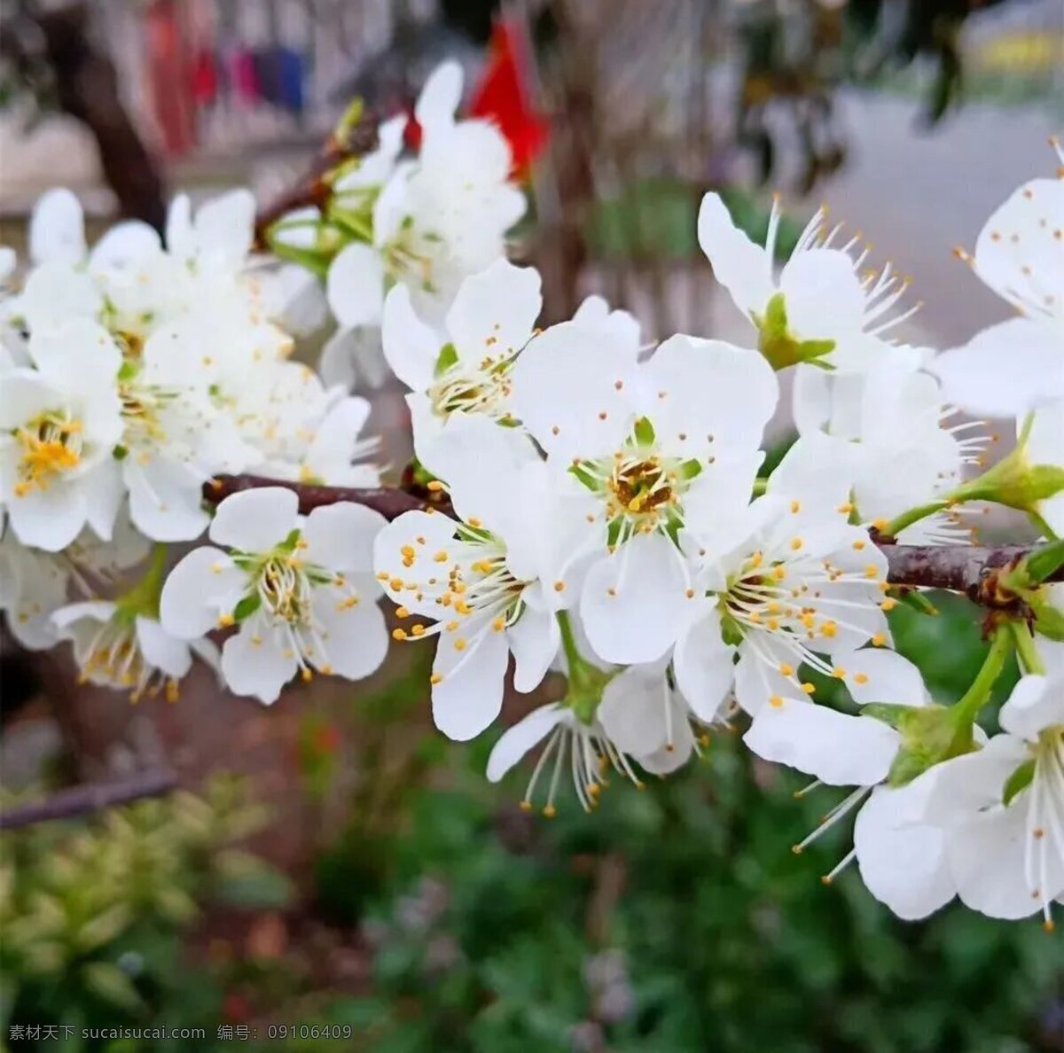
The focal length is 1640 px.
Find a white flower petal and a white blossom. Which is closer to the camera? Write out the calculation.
White flower petal: pixel (824, 743), depth ≈ 13.9 cm
White blossom: pixel (281, 591), depth ≈ 16.8 cm
Depths: 13.9 < 16.8
Answer: white flower petal
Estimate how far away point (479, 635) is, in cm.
15.1
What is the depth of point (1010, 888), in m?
0.14
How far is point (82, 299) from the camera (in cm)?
17.5
